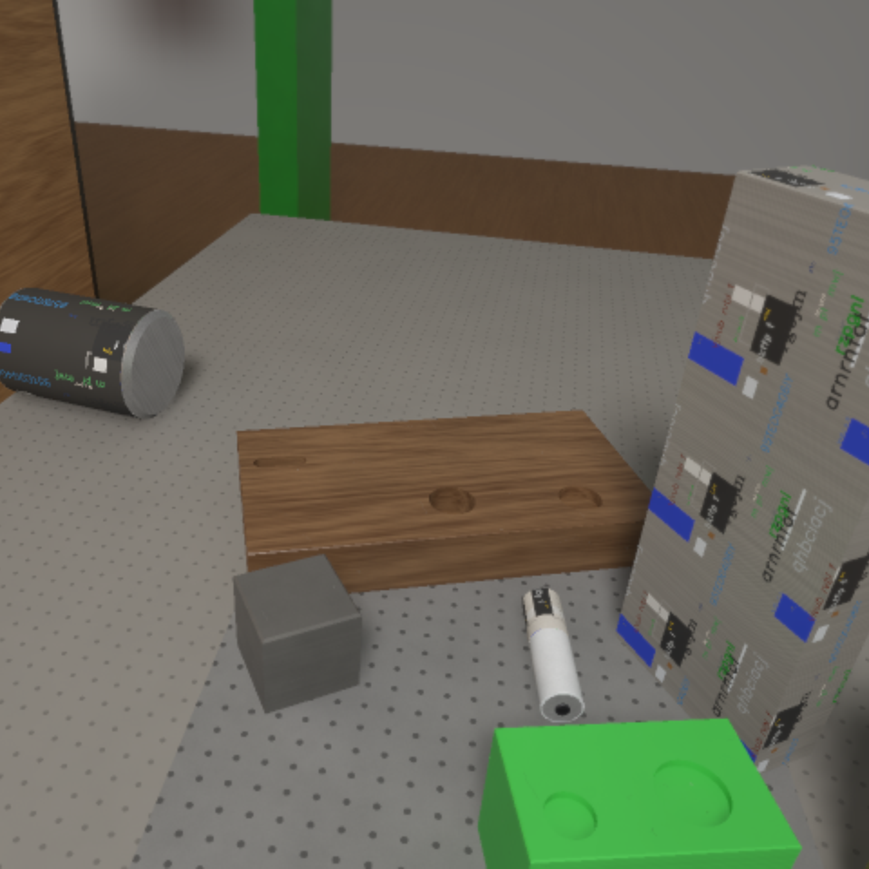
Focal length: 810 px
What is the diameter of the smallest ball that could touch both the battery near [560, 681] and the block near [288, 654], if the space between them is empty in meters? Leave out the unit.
0.076
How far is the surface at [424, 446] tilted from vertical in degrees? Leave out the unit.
90
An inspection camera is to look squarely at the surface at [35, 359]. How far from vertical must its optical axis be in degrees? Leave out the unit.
78
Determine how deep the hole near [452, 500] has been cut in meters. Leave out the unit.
0.016
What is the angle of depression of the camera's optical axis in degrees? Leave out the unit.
31
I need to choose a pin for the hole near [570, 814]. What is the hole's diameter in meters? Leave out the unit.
0.016
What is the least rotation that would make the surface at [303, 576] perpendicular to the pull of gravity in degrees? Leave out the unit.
0
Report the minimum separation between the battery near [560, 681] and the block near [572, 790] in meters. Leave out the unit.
0.043
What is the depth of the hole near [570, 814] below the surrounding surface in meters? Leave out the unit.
0.003
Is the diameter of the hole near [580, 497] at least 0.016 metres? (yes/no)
Yes
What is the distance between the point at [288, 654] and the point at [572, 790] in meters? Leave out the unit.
0.124
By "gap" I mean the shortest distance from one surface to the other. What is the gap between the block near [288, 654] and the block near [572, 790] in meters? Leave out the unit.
0.079
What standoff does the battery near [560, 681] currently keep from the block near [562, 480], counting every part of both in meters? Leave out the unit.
0.027
